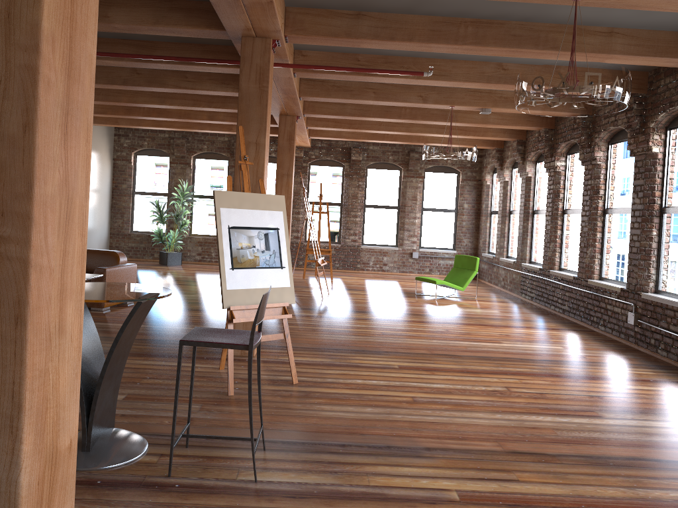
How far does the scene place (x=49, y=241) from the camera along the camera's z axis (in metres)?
1.34

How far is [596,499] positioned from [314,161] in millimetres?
12489

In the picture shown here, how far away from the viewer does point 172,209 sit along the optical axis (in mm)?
14837

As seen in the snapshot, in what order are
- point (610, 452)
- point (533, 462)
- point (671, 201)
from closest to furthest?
point (533, 462) → point (610, 452) → point (671, 201)

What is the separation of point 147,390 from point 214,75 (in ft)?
17.5

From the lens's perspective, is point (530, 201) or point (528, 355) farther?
point (530, 201)

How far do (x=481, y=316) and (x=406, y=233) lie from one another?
6.14m

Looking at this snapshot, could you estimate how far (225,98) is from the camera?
32.8 ft

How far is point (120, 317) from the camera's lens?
7.30 m

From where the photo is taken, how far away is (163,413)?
399 cm

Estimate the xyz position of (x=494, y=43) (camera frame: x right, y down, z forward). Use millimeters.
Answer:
(1501, -1770, 5669)

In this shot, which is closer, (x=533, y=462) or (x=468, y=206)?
(x=533, y=462)

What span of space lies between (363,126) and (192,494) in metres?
9.30

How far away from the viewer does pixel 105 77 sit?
850 cm

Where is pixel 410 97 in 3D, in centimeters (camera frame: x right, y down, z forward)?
(104, -190, 859)

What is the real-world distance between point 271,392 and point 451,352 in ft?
8.22

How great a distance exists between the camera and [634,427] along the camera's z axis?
4.25 meters

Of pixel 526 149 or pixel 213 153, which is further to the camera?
pixel 213 153

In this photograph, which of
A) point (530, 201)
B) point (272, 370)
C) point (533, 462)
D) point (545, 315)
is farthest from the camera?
point (530, 201)

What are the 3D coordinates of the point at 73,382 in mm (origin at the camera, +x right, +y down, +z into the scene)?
(-682, 400, 1505)

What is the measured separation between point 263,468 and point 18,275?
91.9 inches

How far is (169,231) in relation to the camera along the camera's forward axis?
14.9 m

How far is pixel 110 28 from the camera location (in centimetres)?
576
